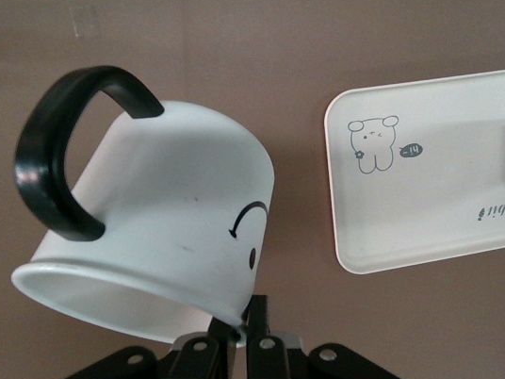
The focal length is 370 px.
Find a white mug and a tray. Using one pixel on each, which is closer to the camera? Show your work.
White mug: pixel (155, 255), depth ≈ 11.3 cm
Tray: pixel (436, 186), depth ≈ 43.4 cm
Depths: 11.3 < 43.4
Closer: white mug
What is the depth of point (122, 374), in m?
0.102
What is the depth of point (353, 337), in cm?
46.6
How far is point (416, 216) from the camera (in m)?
0.440
